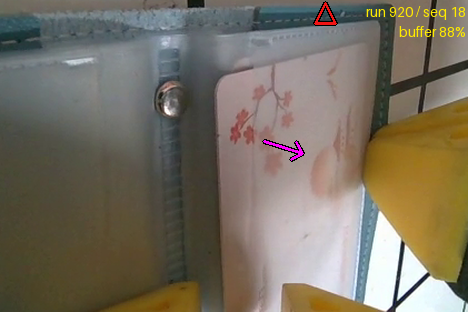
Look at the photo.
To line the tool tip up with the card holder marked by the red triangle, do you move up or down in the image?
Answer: up
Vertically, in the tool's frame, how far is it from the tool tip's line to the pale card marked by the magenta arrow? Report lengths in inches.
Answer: up: 1
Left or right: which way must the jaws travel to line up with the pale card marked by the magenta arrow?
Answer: right
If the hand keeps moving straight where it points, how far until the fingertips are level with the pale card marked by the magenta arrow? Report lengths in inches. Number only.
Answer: 1
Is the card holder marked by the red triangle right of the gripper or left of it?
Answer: right
